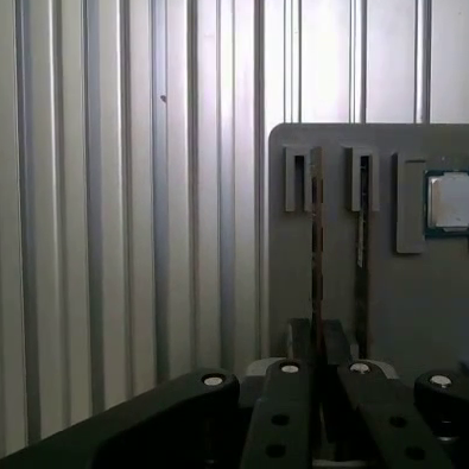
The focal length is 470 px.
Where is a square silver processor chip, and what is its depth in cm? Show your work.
Position in the image: (455, 192)
Edge pixels: (455, 172), (455, 230)
Size in pixels = 230 - 172 = 58 px
Physical size ~ 3.4 cm
Distance from the camera = focal length * physical size / size in pixels = 470 * 3.4 / 58 = 27.6 cm
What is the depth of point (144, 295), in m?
0.285
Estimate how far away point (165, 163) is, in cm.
28.2
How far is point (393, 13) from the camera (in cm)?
28.1
